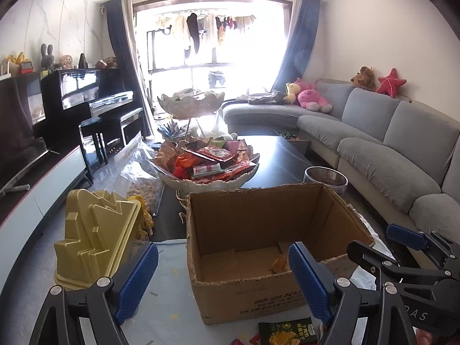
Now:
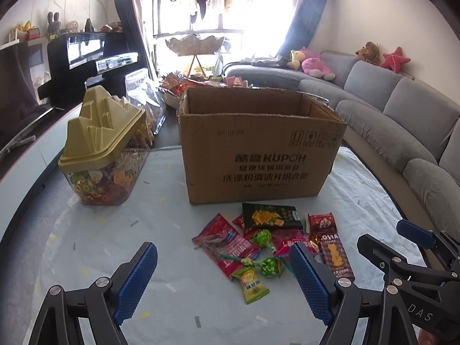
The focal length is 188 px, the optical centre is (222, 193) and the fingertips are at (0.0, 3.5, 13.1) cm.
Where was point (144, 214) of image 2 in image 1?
[158, 334]
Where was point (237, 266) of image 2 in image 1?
out of view
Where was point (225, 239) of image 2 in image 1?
out of view
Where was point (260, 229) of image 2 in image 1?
out of view
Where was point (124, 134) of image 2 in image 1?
[123, 250]
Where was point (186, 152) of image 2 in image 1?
[200, 302]
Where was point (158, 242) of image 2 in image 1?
out of view
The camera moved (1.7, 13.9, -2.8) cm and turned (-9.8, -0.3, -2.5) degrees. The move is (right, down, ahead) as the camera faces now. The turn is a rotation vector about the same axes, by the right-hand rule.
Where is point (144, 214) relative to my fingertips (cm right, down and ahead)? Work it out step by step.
Same point in image 1: (158, 334)
Lens distortion: too large to triangulate
Depth ≈ 27.9 cm
Right of the camera ≈ -12.4 cm
Down from the camera ≈ 3.4 cm
Offset = (right, down, depth) - fingertips = (-12.4, 3.4, 27.9) - (0.0, 3.5, 13.1) = (-12.4, -0.1, 14.8) cm
Between the fingers? no
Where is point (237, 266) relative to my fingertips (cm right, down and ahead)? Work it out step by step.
Same point in image 1: out of view, so can't triangulate
Depth ≈ 21.5 cm
Right of the camera ≈ 1.8 cm
Down from the camera ≈ 8.8 cm
Offset = (right, down, depth) - fingertips = (1.8, 8.8, 21.5) - (0.0, 3.5, 13.1) = (1.8, 5.3, 8.4) cm
Between the fingers? no
